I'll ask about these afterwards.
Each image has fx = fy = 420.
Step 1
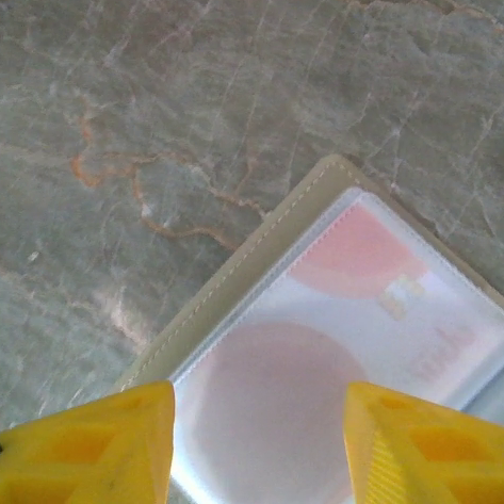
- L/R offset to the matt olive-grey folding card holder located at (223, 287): 12 mm left
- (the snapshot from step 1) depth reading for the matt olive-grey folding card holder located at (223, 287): 130 mm
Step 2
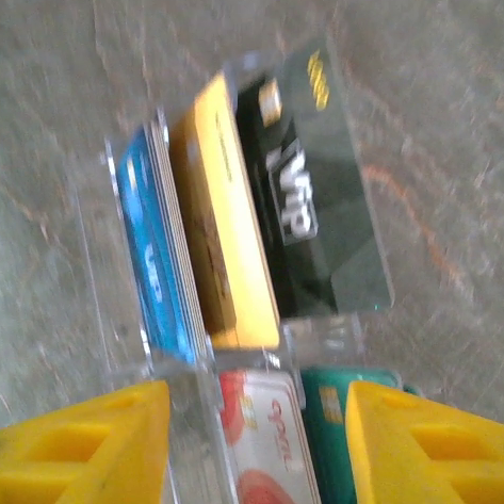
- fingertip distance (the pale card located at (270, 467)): 60 mm
